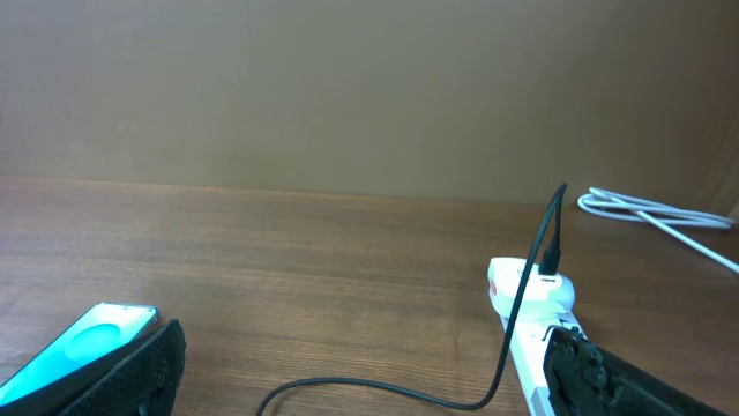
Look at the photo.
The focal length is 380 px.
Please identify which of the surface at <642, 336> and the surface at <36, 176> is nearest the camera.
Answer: The surface at <642, 336>.
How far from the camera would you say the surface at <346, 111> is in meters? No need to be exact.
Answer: 0.59 m.
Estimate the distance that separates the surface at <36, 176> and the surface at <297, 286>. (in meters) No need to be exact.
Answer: 0.60 m.
